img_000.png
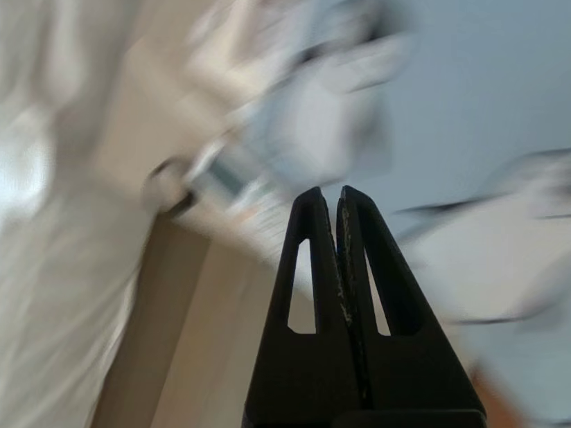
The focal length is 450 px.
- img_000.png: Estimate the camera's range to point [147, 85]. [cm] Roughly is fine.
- 53 centimeters.
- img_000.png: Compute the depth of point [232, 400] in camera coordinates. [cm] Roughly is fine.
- 103 centimeters.
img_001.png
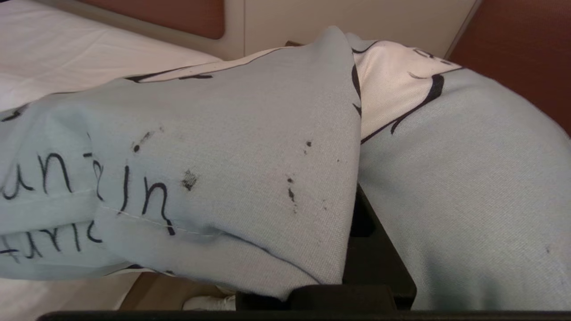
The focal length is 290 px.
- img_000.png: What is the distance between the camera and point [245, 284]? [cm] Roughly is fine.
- 103 centimeters.
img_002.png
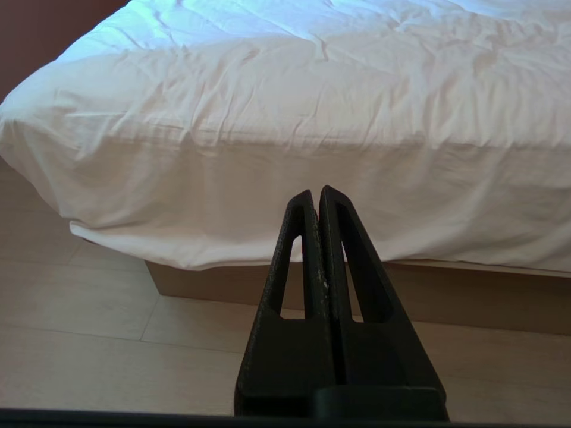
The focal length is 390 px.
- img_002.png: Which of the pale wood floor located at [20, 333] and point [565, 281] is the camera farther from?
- The pale wood floor located at [20, 333].
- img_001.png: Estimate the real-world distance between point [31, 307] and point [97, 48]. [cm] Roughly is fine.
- 66 centimeters.
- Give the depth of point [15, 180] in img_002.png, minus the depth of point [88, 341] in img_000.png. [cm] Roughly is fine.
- 67 centimeters.
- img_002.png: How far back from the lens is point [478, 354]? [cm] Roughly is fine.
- 88 centimeters.
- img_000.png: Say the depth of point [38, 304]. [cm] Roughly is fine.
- 61 centimeters.
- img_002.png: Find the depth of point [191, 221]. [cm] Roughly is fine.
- 69 centimeters.
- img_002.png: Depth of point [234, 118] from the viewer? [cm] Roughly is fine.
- 58 centimeters.
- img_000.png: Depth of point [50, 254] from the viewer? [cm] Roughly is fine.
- 60 centimeters.
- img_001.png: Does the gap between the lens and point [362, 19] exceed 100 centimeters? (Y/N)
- N.
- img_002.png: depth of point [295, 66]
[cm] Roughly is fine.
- 66 centimeters.
